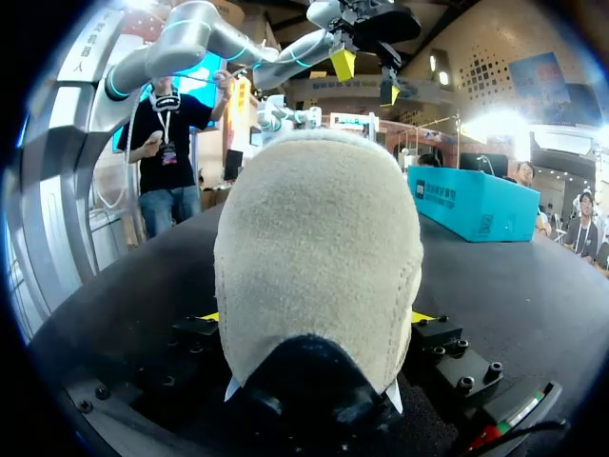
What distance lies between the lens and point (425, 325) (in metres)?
0.074

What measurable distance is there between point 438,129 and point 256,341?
22.788 feet

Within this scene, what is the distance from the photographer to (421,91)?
4.477m

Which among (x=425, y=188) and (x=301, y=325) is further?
(x=425, y=188)

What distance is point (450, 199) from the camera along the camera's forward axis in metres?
0.384

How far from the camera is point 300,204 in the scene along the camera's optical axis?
4.5cm

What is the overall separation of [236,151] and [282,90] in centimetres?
520.7

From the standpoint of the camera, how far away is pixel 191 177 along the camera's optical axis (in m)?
0.937

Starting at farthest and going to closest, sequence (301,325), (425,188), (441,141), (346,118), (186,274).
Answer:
1. (346,118)
2. (441,141)
3. (425,188)
4. (186,274)
5. (301,325)

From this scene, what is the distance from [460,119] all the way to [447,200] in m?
6.340

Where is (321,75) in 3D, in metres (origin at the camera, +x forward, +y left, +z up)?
(5.147, -0.102, 5.289)

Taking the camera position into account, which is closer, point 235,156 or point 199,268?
point 199,268

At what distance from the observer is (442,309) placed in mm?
155

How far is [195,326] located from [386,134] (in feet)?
22.944

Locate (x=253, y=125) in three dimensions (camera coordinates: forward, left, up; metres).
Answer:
(4.564, 1.713, 2.898)

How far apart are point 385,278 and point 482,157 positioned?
22.513 feet

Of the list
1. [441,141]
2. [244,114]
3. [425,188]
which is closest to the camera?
[425,188]

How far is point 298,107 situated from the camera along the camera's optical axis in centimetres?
584.5

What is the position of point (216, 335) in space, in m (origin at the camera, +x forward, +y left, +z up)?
(0.068, 0.043, -0.042)

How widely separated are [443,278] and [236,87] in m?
5.573

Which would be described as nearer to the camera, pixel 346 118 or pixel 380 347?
pixel 380 347

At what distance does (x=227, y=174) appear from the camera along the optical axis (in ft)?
5.867

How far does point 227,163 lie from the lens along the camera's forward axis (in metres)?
1.738
